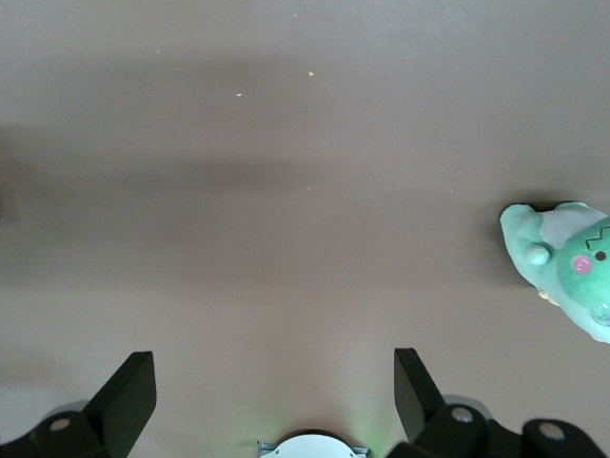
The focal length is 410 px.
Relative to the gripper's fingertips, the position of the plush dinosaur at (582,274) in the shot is higher.
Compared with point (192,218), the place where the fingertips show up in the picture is lower.
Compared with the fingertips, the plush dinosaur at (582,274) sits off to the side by 27 cm right.
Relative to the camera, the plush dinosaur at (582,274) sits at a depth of 37 cm.
